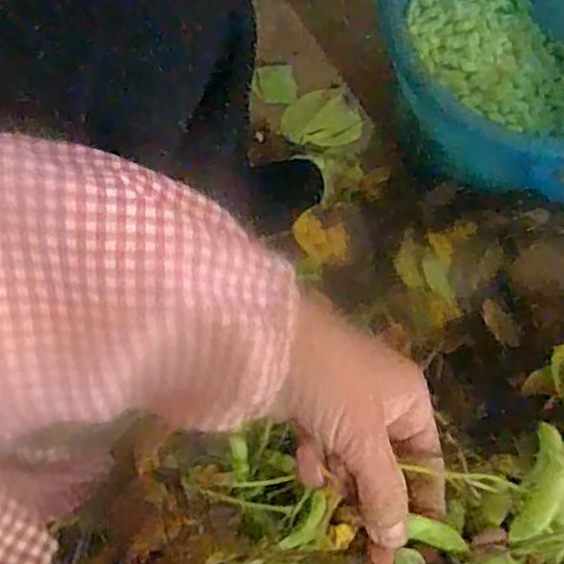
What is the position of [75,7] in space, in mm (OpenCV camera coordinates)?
(-253, -343, 860)

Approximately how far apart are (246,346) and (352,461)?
0.229ft

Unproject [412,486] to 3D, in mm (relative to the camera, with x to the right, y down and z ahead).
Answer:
(60, 90, 316)

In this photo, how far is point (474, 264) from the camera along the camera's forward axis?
1.935 feet

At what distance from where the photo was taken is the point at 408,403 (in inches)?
11.99

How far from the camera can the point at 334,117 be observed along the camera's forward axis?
2.316 ft

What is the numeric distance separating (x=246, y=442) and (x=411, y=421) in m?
0.222

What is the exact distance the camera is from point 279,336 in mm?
264

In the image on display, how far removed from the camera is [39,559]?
1.033 ft

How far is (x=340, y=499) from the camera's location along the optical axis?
1.565 feet

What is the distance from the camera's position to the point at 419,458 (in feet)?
1.028

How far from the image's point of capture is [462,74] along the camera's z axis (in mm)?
570

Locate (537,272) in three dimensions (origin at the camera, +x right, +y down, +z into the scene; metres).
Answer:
(0.219, -0.009, 0.581)

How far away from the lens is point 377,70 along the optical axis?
0.711 meters
